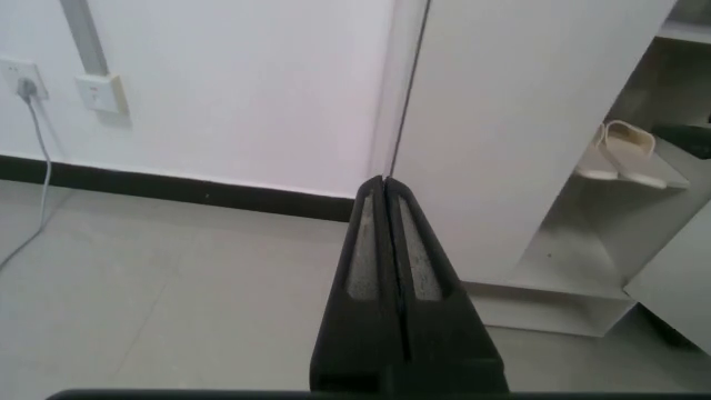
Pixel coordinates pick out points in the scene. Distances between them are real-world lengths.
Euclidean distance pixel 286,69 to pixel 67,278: 483 mm
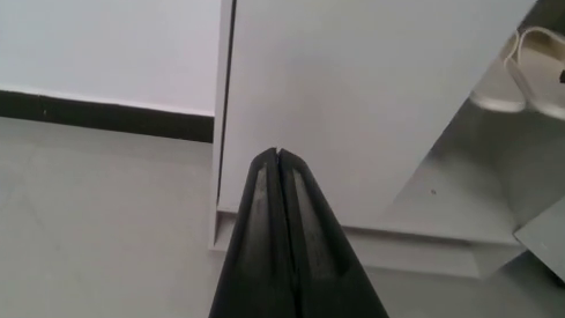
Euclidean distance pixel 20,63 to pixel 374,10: 535 mm
